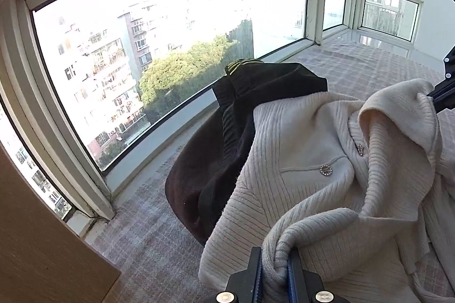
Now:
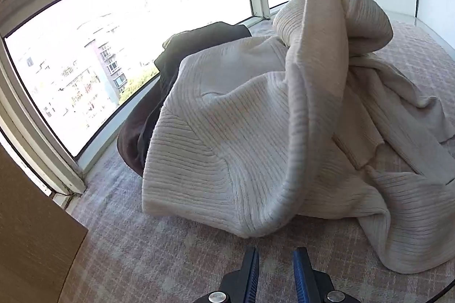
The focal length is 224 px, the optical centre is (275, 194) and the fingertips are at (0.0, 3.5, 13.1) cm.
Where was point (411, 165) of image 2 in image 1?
[446, 271]
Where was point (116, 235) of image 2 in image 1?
[161, 292]
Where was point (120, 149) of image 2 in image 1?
[171, 198]
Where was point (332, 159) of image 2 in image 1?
[392, 266]
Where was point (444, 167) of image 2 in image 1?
out of view
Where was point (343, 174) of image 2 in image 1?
[399, 286]
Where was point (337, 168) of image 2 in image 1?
[395, 279]
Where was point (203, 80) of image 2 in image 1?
[281, 150]
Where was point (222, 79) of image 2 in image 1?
[299, 153]
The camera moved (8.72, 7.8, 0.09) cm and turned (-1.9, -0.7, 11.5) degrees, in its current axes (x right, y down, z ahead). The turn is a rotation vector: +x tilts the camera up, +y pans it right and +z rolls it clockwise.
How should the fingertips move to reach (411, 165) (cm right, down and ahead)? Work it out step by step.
Match in image 1: (446, 271)
Lens distortion: too large to triangulate
Estimated depth ≈ 20.6 cm
Right of the camera ≈ 14.5 cm
Down from the camera ≈ -3.1 cm
Offset = (right, down, depth) - fingertips = (14.5, -3.1, 20.6) - (0.0, 3.5, 13.1) = (14.5, -6.6, 7.5) cm
Between the fingers? no
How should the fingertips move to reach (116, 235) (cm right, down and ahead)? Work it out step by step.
Match in image 1: (161, 292)
Lens distortion: too large to triangulate
Estimated depth ≈ 21.4 cm
Right of the camera ≈ -18.9 cm
Down from the camera ≈ 4.8 cm
Offset = (right, down, depth) - fingertips = (-18.9, 4.8, 21.4) - (0.0, 3.5, 13.1) = (-18.9, 1.3, 8.3) cm
Between the fingers? no
